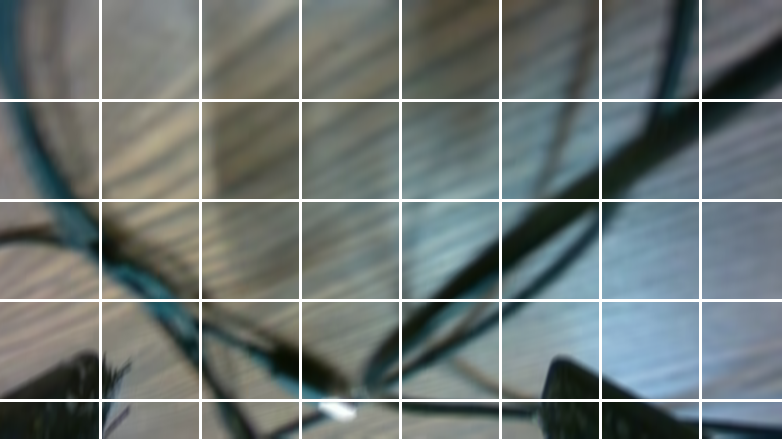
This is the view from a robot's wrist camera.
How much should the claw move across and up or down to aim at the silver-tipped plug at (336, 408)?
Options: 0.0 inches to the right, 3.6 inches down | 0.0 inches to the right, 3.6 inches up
0.0 inches to the right, 3.6 inches down
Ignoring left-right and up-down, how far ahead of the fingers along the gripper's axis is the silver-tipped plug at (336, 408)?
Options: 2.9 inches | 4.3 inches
2.9 inches
